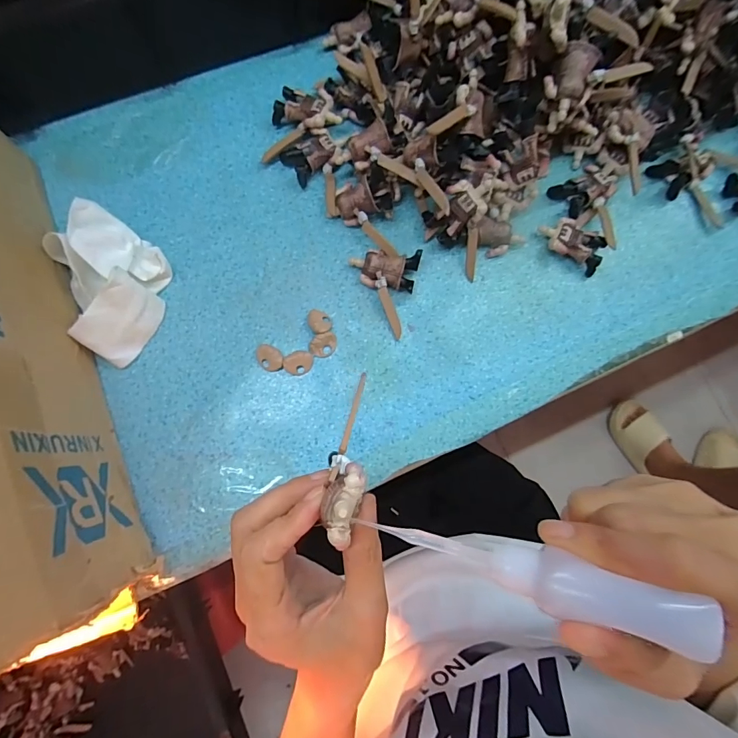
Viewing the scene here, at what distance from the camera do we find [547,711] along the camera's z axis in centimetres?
23.8

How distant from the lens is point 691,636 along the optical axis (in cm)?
12.2

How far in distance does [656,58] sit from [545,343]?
0.918 ft

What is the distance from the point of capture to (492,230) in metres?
0.355

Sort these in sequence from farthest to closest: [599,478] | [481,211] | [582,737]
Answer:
[599,478], [481,211], [582,737]

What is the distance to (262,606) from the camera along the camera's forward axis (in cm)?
16.8

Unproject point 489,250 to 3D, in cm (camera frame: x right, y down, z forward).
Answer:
(10.8, -10.7, 36.8)

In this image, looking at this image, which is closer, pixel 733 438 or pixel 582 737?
pixel 582 737

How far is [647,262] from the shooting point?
1.232ft

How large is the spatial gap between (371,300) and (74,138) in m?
0.309

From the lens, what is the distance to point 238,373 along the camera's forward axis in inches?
13.32

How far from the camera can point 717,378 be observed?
1.055 m

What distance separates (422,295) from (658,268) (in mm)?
221

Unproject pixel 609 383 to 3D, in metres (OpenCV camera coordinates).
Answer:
(0.705, 0.043, 1.200)

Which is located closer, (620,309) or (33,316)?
(33,316)

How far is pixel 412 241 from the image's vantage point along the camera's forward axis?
0.369 m

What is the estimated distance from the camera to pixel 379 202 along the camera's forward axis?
1.125 ft

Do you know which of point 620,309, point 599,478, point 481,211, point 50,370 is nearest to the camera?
point 50,370

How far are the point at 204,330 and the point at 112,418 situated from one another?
0.103m

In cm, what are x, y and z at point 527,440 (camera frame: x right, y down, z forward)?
(41.9, 19.0, 107.5)

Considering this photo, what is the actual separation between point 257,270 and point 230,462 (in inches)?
6.50

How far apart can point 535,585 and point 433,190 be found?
279 mm

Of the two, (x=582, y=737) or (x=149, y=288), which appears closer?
(x=582, y=737)
